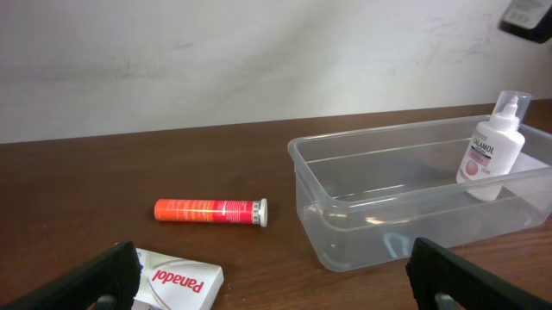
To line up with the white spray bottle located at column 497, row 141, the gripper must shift right.
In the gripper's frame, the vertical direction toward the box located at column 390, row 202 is down.
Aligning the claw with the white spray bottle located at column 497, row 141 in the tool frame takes 0.281 m right and 0.067 m down.
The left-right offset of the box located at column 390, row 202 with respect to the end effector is 0.101 m right.
